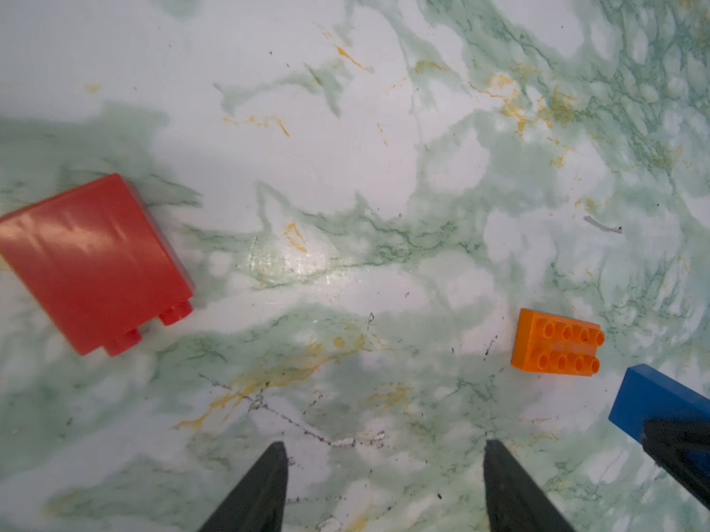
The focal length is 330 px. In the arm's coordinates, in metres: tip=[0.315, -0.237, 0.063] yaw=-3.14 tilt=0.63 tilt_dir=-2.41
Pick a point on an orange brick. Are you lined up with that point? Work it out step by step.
Orange brick: at (556, 341)
Spot straight below the gripper: (323, 392)
Offset right in the image ≈ 0.136 m
Offset up in the image ≈ 0.007 m
Image right, in the arm's axes = (cos(yaw), sin(yaw)) = (cos(-3.14), sin(-3.14)) = (-1.000, -0.002)
Image up, in the arm's axes = (-sin(yaw), cos(yaw)) = (0.002, -1.000)
Move = offset right × image right + offset up × image up = 0.136 × (-1.000, -0.002) + 0.007 × (0.002, -1.000) = (-0.136, -0.007) m
Target = tip + move = (0.315, -0.237) + (-0.136, -0.007) = (0.179, -0.244) m
Length of the move = √((-0.136)² + (-0.007)²) = 0.136 m
Lined up (within 0.02 m)? 0.136 ≥ 0.02, so no
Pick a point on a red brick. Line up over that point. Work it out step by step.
Red brick: at (89, 263)
Spot straight below the gripper: (323, 392)
Offset right in the image ≈ -0.072 m
Offset up in the image ≈ 0.053 m
Image right, in the arm's axes = (cos(yaw), sin(yaw)) = (cos(-3.14), sin(-3.14)) = (-1.000, -0.002)
Image up, in the arm's axes = (-sin(yaw), cos(yaw)) = (0.002, -1.000)
Move = offset right × image right + offset up × image up = -0.072 × (-1.000, -0.002) + 0.053 × (0.002, -1.000) = (0.072, -0.053) m
Target = tip + move = (0.315, -0.237) + (0.072, -0.053) = (0.387, -0.290) m
Length of the move = √(0.072² + (-0.053)²) = 0.089 m
Lined up to begin with (within 0.02 m)? 0.089 ≥ 0.02, so no
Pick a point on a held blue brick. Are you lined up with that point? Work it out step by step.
Held blue brick: at (655, 404)
Spot straight below the gripper: (323, 392)
Offset right in the image ≈ 0.148 m
Offset up in the image ≈ -0.014 m
Image right, in the arm's axes = (cos(yaw), sin(yaw)) = (cos(-3.14), sin(-3.14)) = (-1.000, -0.002)
Image up, in the arm's axes = (-sin(yaw), cos(yaw)) = (0.002, -1.000)
Move = offset right × image right + offset up × image up = 0.148 × (-1.000, -0.002) + (-0.014) × (0.002, -1.000) = (-0.148, 0.014) m
Target = tip + move = (0.315, -0.237) + (-0.148, 0.014) = (0.167, -0.223) m
Length of the move = √((-0.148)² + 0.014²) = 0.149 m
Lined up (within 0.02 m)? 0.149 ≥ 0.02, so no
